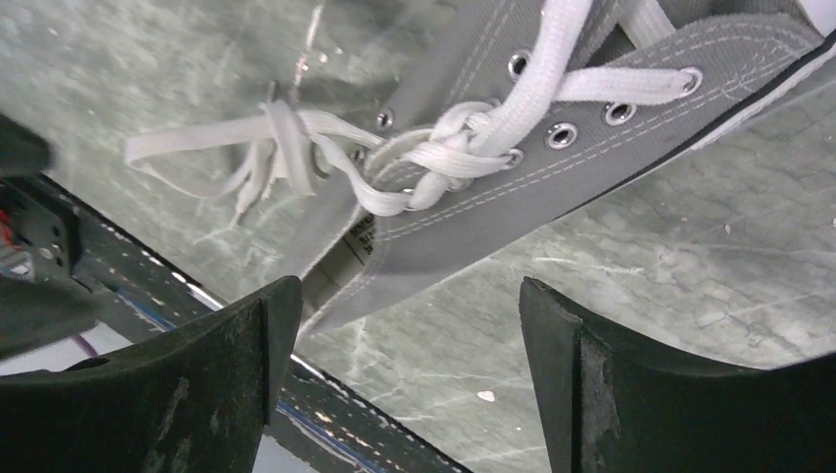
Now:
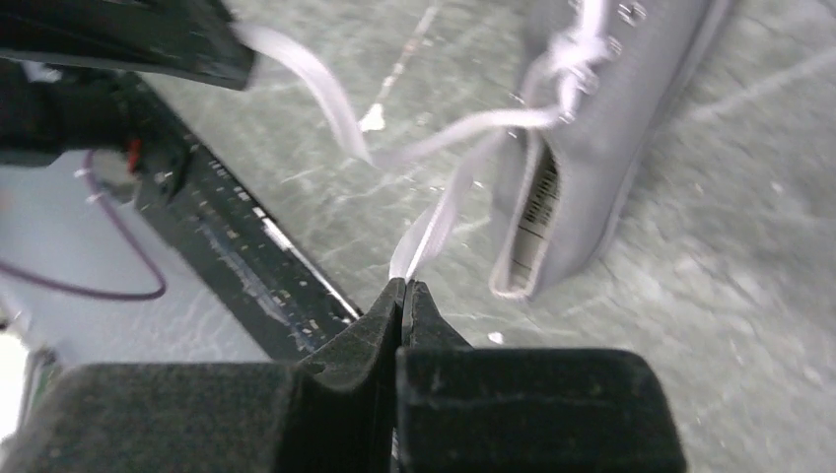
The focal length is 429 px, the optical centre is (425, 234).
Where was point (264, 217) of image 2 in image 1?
[187, 282]
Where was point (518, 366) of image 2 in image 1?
on the gripper
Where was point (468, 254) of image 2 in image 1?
[436, 314]
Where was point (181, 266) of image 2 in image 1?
[115, 336]
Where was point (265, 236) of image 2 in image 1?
[196, 301]
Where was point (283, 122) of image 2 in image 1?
[170, 174]
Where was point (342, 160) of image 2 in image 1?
[255, 216]
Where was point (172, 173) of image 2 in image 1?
[59, 245]
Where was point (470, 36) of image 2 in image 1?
[382, 45]
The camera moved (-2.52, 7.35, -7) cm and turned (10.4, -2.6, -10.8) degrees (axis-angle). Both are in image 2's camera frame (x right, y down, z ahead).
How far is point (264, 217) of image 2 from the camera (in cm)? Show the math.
Match in image 1: (187, 282)
Lens distortion: small
Corrected for the turn = (187, 282) rotated by (-10.4, 2.6, 10.8) degrees = (194, 316)
Parallax in y = 316 − 217 = 99 px
Pixels from centre = 316 − 234 = 82 px
Depth = (focal length × move down − pixels from centre × move ahead) / parallax = (429 × 7.35 − 82 × (-7)) / 99 = (3153.15 − (-574)) / 99 = 3727.15 / 99 = 37.6 cm
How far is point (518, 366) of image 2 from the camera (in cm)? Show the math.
Match in image 1: it moves with the camera, so can't triangulate
Depth by eye ≈ 3.3 cm
